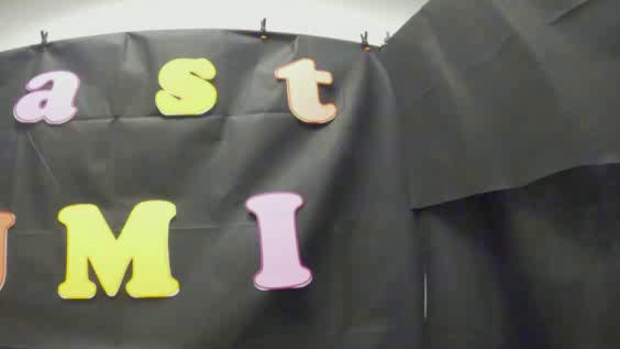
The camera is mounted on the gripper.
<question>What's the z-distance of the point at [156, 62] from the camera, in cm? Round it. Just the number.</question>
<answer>119</answer>
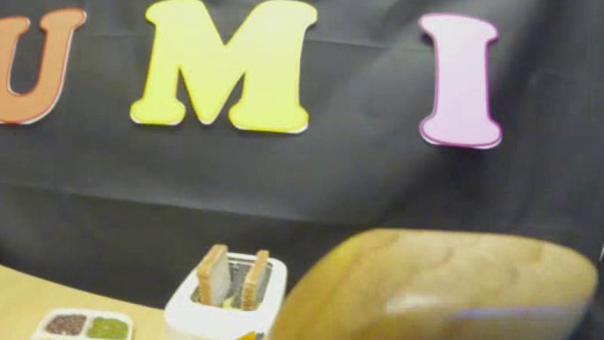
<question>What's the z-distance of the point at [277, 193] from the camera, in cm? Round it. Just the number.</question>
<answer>70</answer>
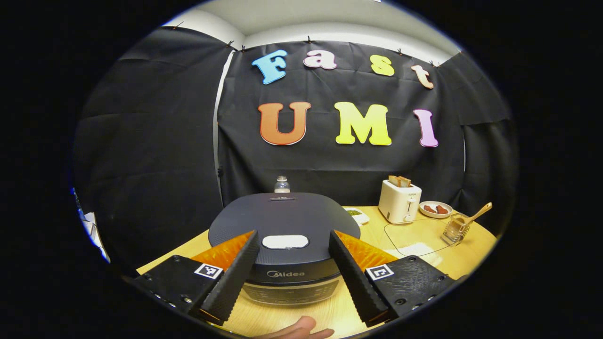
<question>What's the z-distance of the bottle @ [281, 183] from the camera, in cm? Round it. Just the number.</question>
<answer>55</answer>
